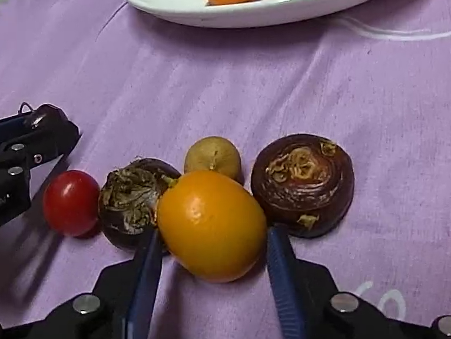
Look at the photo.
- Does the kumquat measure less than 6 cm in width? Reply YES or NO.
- YES
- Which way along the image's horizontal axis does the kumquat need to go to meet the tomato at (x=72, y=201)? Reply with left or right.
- Left
